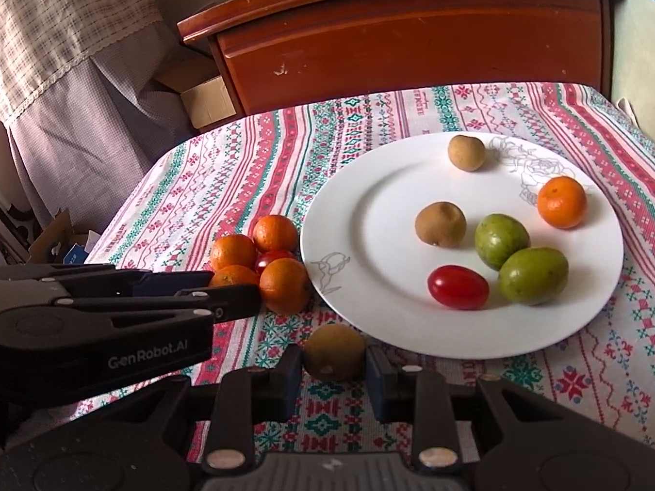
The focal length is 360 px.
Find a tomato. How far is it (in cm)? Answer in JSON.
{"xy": [456, 286], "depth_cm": 16.6}
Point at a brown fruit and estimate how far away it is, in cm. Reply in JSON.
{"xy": [335, 350], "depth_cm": 14.0}
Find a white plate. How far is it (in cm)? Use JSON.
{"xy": [369, 267], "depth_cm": 20.6}
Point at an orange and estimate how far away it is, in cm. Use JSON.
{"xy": [561, 197], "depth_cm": 17.6}
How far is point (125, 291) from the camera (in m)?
0.174
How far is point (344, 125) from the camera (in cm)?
35.1
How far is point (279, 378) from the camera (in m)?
0.104
